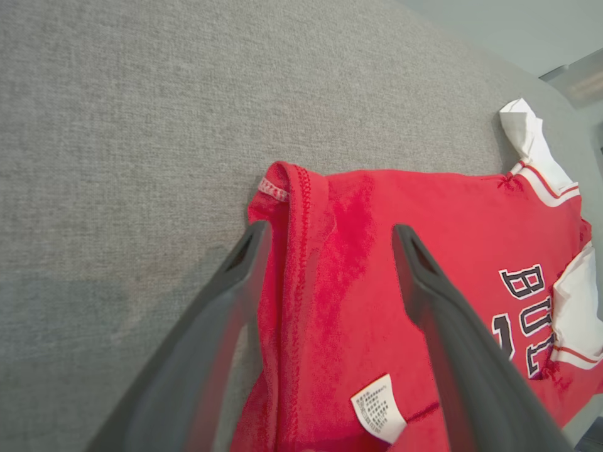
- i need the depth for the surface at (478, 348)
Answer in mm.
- Roughly 62 millimeters.
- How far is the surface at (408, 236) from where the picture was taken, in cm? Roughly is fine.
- Depth: 9 centimeters.
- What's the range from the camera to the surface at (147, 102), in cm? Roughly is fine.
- Around 13 centimeters.
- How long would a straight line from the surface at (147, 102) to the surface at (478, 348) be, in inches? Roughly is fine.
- About 6 inches, straight-line.
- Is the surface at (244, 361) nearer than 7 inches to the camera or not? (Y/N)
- Y.
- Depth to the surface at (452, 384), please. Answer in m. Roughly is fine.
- Roughly 0.06 meters from the viewpoint.
